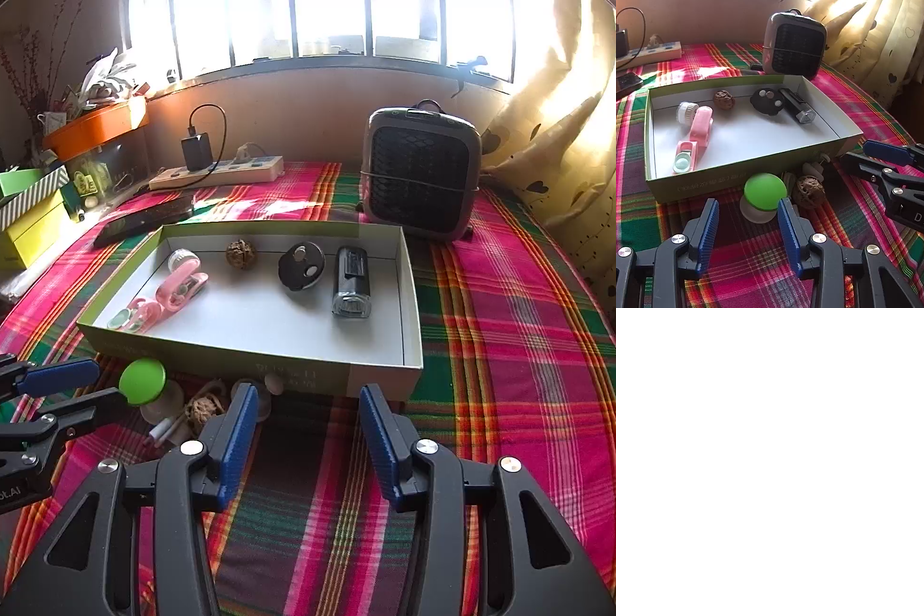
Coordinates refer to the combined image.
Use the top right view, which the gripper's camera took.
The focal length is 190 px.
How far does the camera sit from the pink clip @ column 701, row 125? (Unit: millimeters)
The distance between the lens and the pink clip @ column 701, row 125 is 185mm.
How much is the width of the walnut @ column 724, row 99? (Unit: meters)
The walnut @ column 724, row 99 measures 0.029m across.
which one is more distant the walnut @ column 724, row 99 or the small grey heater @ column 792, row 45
Ranking the walnut @ column 724, row 99 and the small grey heater @ column 792, row 45 by depth, the farther comes out as the small grey heater.
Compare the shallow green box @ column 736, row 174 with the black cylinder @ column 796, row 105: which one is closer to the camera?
Of the two, the shallow green box @ column 736, row 174 and the black cylinder @ column 796, row 105, the one nearest the camera is the shallow green box.
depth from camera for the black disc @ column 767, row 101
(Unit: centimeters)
The black disc @ column 767, row 101 sits 24.1cm from the camera.
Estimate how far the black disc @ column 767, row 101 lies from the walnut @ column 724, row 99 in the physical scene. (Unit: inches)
The black disc @ column 767, row 101 lies at a distance from the walnut @ column 724, row 99 of about 2.3in.
